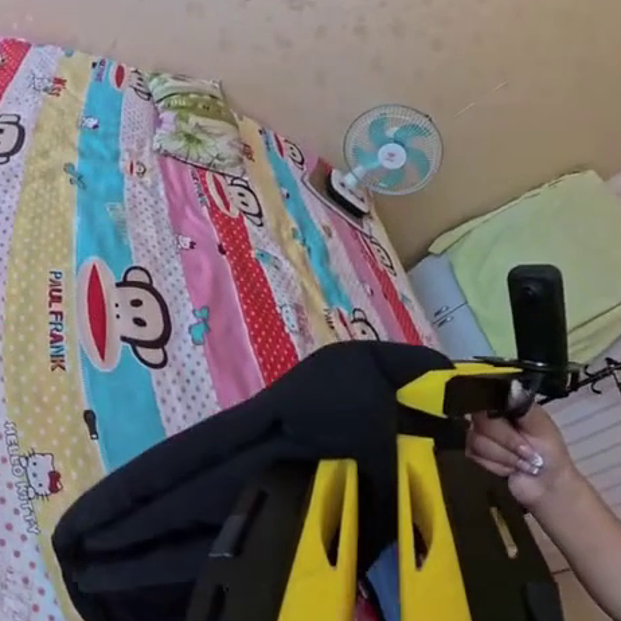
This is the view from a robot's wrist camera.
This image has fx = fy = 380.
**Question:** So how far away from us is the surface at (66, 444) in this picture in feet? Just the number.
**Answer:** 1.3

**Question:** How far is the surface at (69, 262) from where the picture was taken in feet? Just the number.
**Answer:** 1.8

**Question:** What distance is the surface at (614, 243) from the camera at in feet? Just the number.
**Answer:** 5.4

**Question:** camera to the surface at (256, 128) distance pls
In feet, please. Just the number.
**Answer:** 4.2

**Question:** How far away from the viewer does the surface at (269, 252) sit in feet? Just the number.
**Answer:** 3.0

**Question:** From the viewpoint of this shot, is the surface at (549, 242) under 3.2 ft away? True or false?
**Answer:** False

**Question:** How far does the camera sit from the surface at (581, 296) in feet? Just the number.
**Answer:** 5.5

